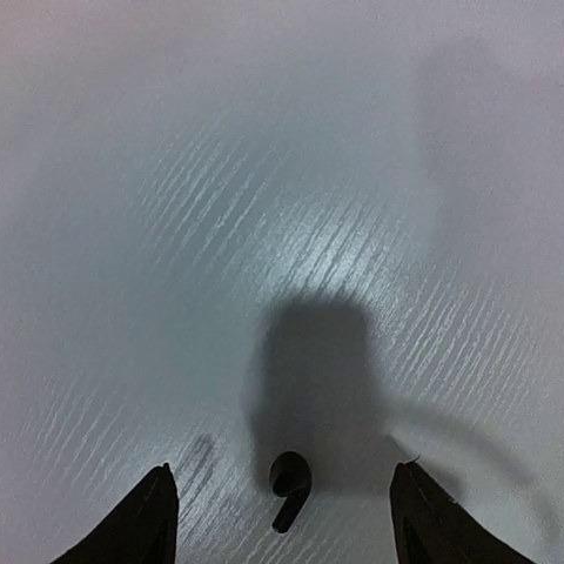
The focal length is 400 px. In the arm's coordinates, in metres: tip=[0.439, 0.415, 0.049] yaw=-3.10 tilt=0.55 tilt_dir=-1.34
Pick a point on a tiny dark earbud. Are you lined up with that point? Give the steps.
Tiny dark earbud: pixel (289, 472)
Spot straight below the gripper: (295, 448)
Offset right in the image ≈ -0.001 m
Offset up in the image ≈ -0.008 m
Image right, in the arm's axes = (cos(yaw), sin(yaw)) = (cos(-3.10), sin(-3.10)) = (-0.999, -0.042)
Image up, in the arm's axes = (-sin(yaw), cos(yaw)) = (0.042, -0.999)
Move = offset right × image right + offset up × image up = -0.001 × (-0.999, -0.042) + (-0.008) × (0.042, -0.999) = (0.001, 0.008) m
Target = tip + move = (0.439, 0.415) + (0.001, 0.008) = (0.440, 0.423) m
Distance to move = √(0.001² + 0.008²) = 0.008 m
Lined up (within 0.02 m)? 0.008 < 0.02, so yes
